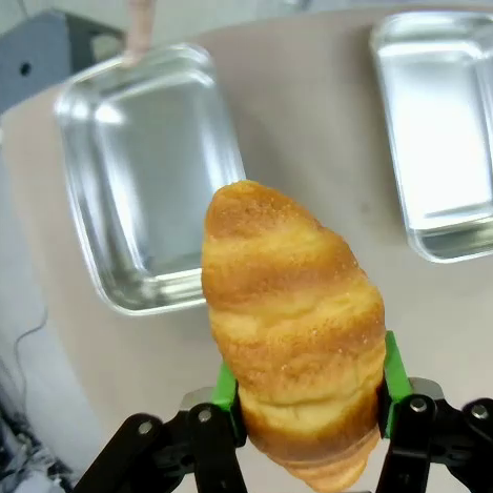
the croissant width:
5.5 cm
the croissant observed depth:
11.2 cm
